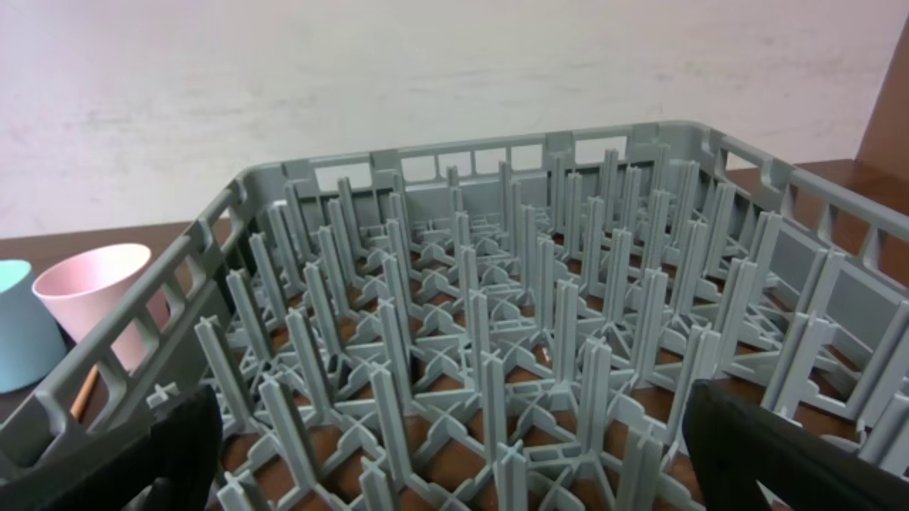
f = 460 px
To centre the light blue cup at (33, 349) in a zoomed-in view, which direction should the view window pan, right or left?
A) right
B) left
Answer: B
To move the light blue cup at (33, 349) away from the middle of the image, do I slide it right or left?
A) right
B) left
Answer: B
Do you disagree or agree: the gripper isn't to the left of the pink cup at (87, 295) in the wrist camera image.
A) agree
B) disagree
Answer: A
